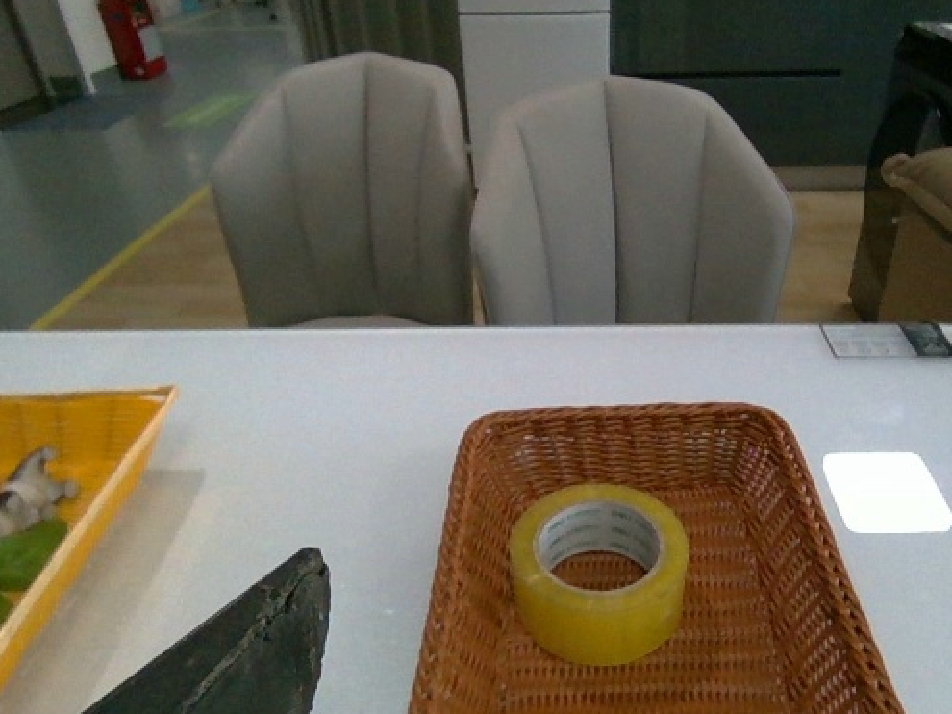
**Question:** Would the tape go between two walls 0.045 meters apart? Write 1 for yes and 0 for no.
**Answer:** 0

